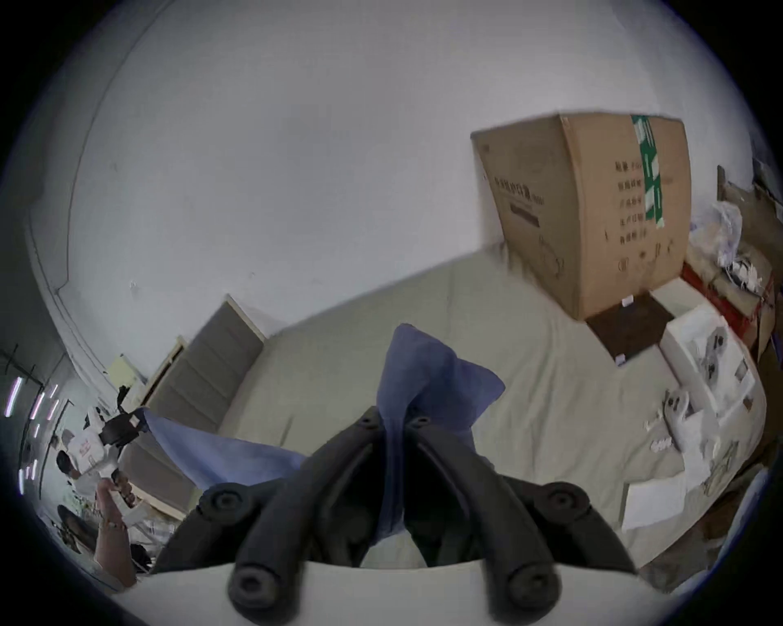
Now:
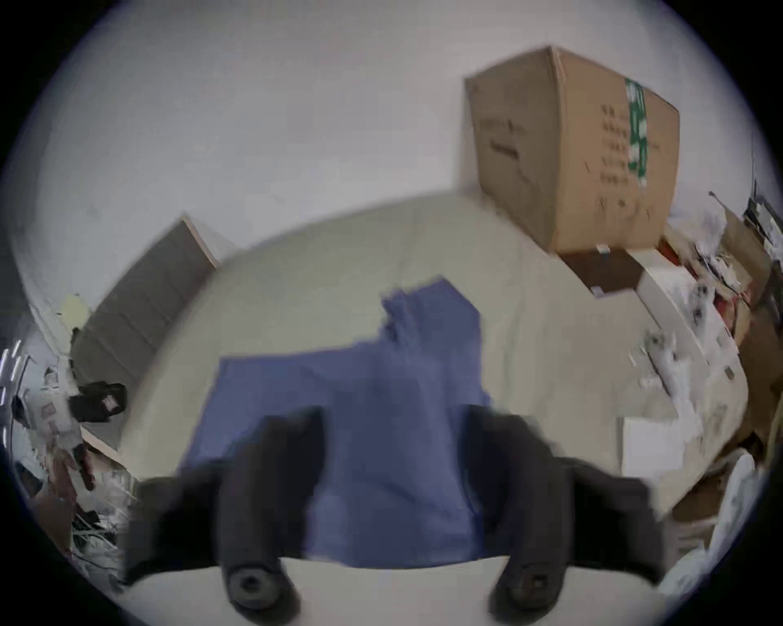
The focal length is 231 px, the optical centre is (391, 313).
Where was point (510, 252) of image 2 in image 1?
[541, 327]
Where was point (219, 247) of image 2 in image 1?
[268, 325]
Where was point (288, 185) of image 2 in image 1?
[324, 265]
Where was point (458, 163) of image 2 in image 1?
[481, 221]
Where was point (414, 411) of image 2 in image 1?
hidden
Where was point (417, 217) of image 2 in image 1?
[451, 291]
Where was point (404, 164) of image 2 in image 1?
[430, 232]
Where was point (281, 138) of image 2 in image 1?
[309, 222]
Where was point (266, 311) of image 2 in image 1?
[327, 400]
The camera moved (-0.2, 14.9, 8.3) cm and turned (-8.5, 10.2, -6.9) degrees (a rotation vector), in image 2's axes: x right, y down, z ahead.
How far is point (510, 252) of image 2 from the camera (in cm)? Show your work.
Match in image 1: (541, 327)
Lens distortion: too large to triangulate
Estimated depth ≈ 52.3 cm
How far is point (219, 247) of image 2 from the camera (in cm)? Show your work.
Match in image 1: (268, 325)
Lens distortion: too large to triangulate
Estimated depth ≈ 108.0 cm
